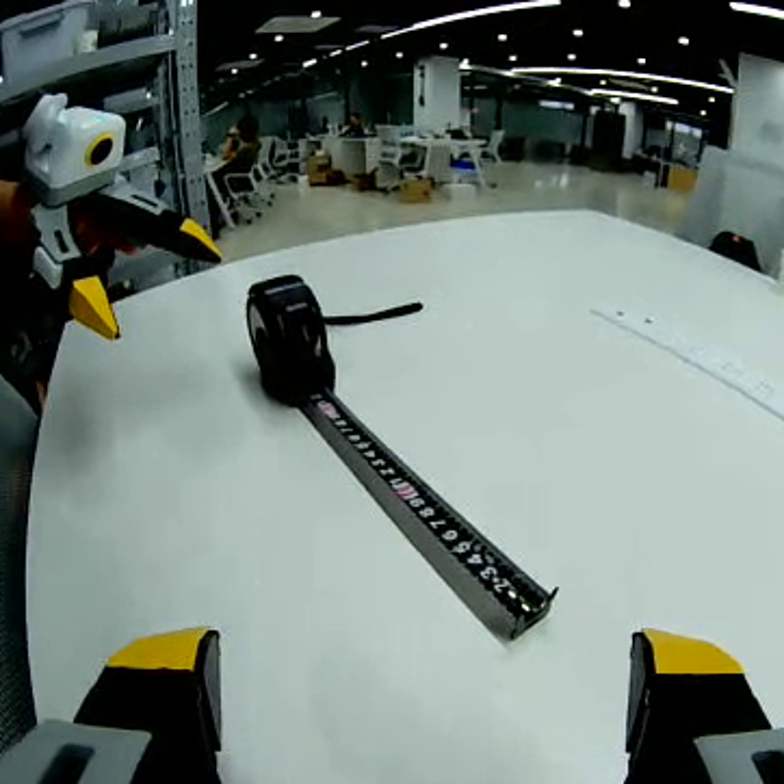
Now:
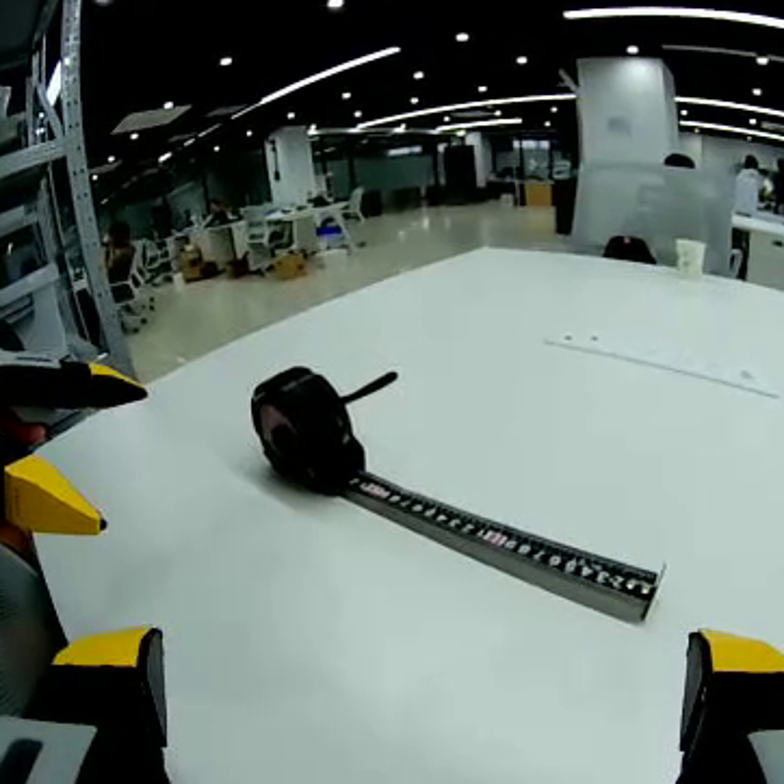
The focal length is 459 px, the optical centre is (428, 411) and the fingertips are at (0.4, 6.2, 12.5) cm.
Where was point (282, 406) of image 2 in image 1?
[262, 308]
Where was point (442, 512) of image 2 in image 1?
[374, 448]
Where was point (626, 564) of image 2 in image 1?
[521, 570]
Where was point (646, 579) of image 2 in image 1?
[532, 595]
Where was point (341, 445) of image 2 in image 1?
[309, 359]
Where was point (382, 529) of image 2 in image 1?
[316, 447]
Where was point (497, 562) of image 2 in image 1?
[395, 514]
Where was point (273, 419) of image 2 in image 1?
[256, 319]
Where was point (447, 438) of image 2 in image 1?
[431, 380]
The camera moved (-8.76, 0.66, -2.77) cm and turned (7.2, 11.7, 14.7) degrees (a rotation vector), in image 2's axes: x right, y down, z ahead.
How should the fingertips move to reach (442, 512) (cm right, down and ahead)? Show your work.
Match in image 1: (374, 448)
Lens distortion: small
With the camera's turn undone = (374, 448) rotated by (-7.2, -11.7, -14.7) degrees = (294, 535)
Shift in x = 294 - 442 = -148 px
Pixels from centre = 294 - 428 = -134 px
Depth = (focal length * move right - pixels from centre * move ahead) / shift = (459 * (-8.76) - (-134) * (-2.77)) / (-148) = (-4020.84 - 371.18) / (-148) = -4392.02 / (-148) = 29.7 cm
Right of the camera = (x - centre x) * depth / focal length = (442 - 428) * 29.7 / 459 = 0.9 cm
Down from the camera = (y - centre y) * depth / focal length = (512 - 411) * 29.7 / 459 = 6.5 cm
Offset = (right, down, depth) - fingertips = (0.9, 6.5, 29.7) - (0.4, 6.2, 12.5) = (0.5, 0.3, 17.2) cm
Would closing now pinch that exact spot? no
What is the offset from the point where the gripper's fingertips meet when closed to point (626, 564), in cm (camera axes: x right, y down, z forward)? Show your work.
Match in image 1: (521, 570)
Lens distortion: too large to triangulate
Depth: about 23.0 cm
Right of the camera: about 11.1 cm
Down from the camera: about 8.5 cm
Offset = (right, down, depth) - fingertips = (11.1, 8.5, 23.0) - (0.4, 6.2, 12.5) = (10.7, 2.3, 10.5) cm
Would closing now pinch that exact spot? no
